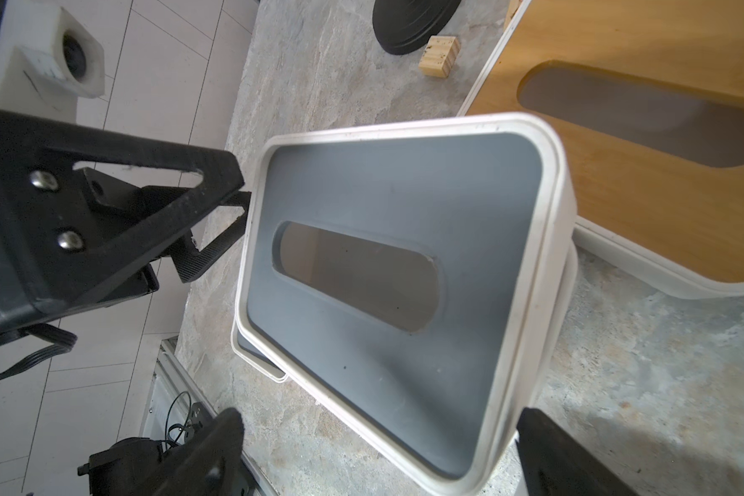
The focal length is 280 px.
Q1. What is the remaining forward travel for the fingers to reach the small wooden cube at (441, 50)? Tell me briefly.
A1. Around 0.277 m to go.

Q2. is the round black stand at (411, 15) left of the jaws
True or false?
A2. False

Q3. side-to-side offset of the small wooden cube at (441, 50) from fingertips
Answer in a sentence.
A3. That's 0.059 m to the right.

